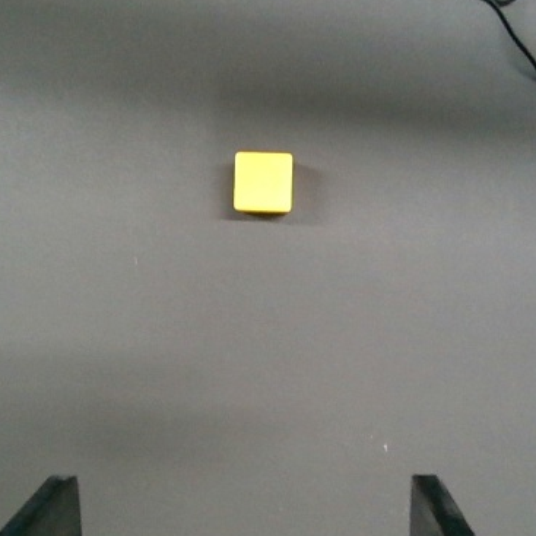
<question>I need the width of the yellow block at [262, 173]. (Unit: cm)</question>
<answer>I'd estimate 5.0cm.</answer>
